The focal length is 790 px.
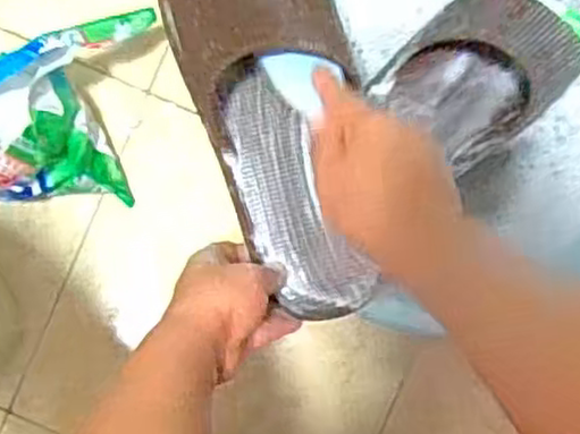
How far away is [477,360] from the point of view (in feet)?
1.199

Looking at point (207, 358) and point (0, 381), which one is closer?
point (207, 358)

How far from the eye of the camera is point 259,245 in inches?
21.69

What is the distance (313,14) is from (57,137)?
241 millimetres

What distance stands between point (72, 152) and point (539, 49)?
0.371 metres

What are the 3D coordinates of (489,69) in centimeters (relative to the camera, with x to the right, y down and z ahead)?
(15.7, -11.5, 67.2)

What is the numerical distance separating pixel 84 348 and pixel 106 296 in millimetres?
52

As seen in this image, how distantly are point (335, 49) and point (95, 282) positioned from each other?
1.042ft

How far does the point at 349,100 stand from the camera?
1.598 ft

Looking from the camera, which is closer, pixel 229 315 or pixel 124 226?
pixel 229 315

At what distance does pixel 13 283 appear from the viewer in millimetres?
682

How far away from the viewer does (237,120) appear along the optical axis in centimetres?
54.6

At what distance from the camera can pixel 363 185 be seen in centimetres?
42.8

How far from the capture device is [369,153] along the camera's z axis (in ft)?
1.450

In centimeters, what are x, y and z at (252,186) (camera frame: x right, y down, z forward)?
(-2.7, -2.0, 54.9)

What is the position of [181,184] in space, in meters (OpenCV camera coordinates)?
(-0.099, -0.028, 0.712)

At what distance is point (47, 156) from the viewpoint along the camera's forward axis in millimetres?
625

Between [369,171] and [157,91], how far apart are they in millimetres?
339

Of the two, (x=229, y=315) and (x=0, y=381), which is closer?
(x=229, y=315)

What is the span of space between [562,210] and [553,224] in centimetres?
1.4

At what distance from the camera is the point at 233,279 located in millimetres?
474
